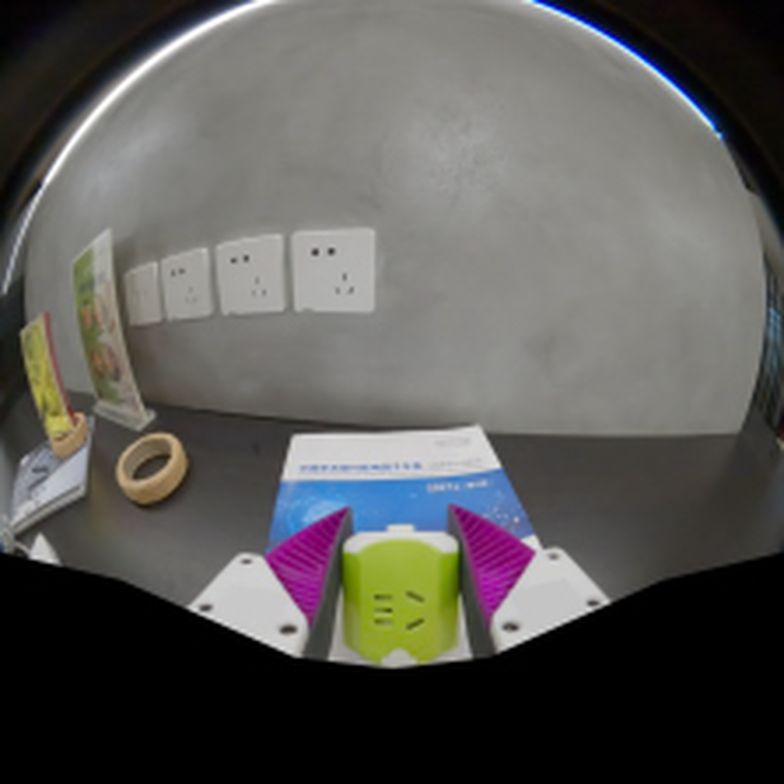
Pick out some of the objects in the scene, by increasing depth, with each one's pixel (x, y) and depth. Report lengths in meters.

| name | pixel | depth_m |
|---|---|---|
| beige tape roll | [176, 467] | 0.263 |
| blue and white book | [397, 477] | 0.277 |
| white wall socket | [334, 271] | 0.292 |
| white wall socket | [250, 271] | 0.296 |
| white wall socket | [187, 278] | 0.301 |

